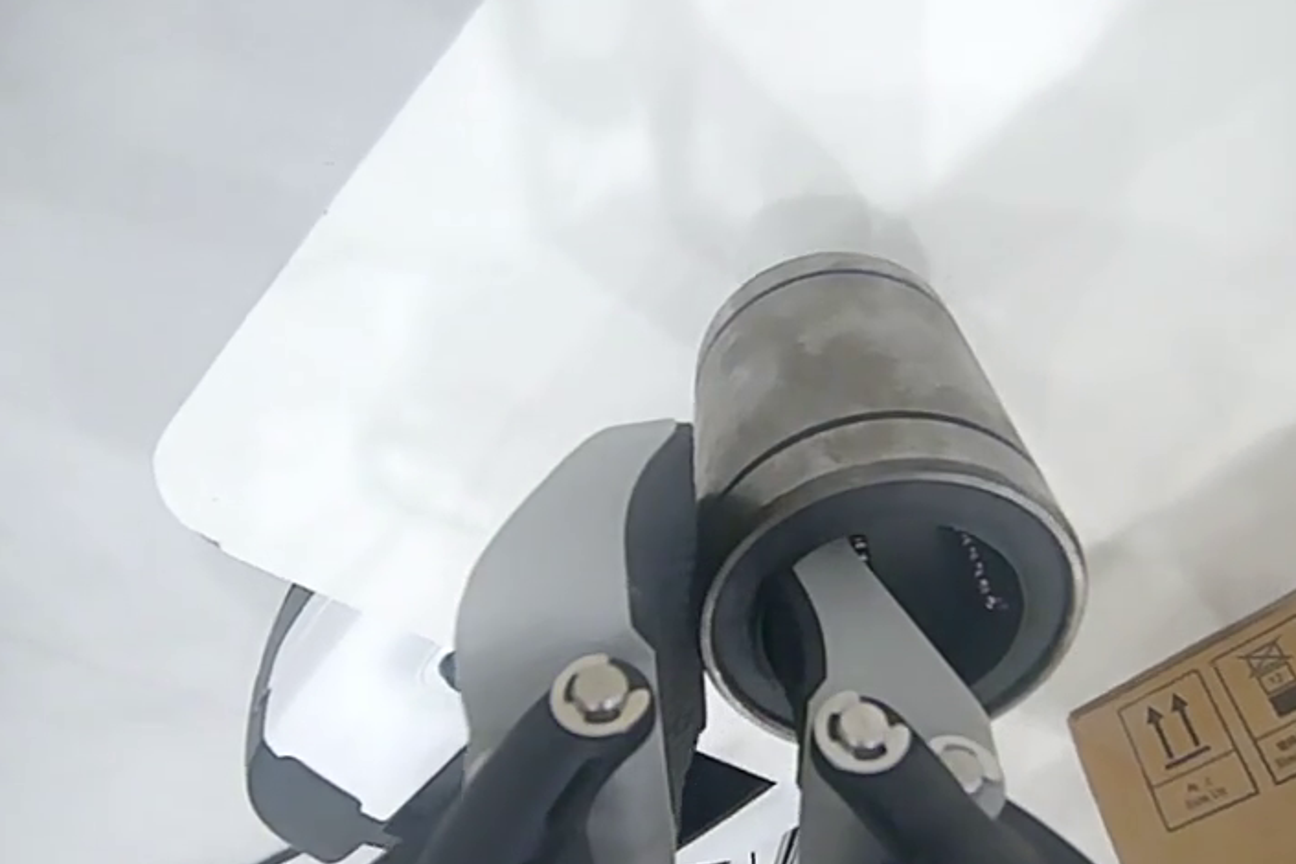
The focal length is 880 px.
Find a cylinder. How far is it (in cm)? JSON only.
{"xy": [877, 447], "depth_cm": 11.7}
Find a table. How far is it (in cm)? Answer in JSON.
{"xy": [1111, 10], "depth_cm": 15.5}
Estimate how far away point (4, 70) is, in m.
0.672
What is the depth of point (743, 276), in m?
0.187
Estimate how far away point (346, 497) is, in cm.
22.2
